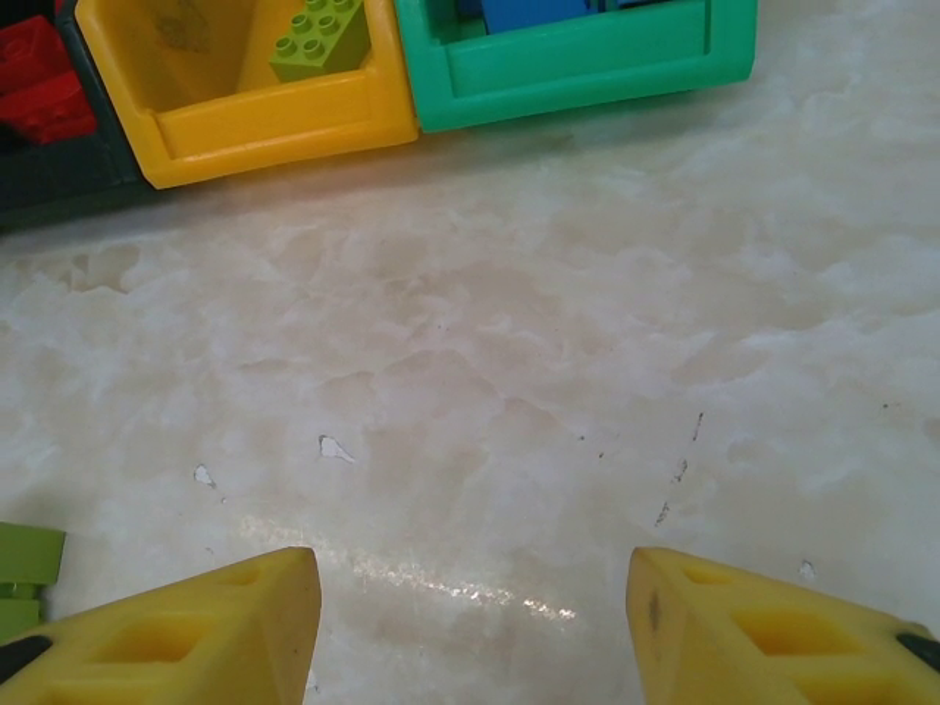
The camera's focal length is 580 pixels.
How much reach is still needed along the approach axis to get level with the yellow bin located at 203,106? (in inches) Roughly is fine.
7 inches.
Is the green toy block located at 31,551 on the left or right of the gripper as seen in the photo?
Pretty sure it's left.
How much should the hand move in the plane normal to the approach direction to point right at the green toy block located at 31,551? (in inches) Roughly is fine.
Move the gripper 6 inches to the left and 3 inches down.
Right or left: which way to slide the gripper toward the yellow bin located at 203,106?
Pretty sure it's left.
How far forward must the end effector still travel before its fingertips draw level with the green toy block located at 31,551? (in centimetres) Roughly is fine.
About 9 centimetres along the axis.
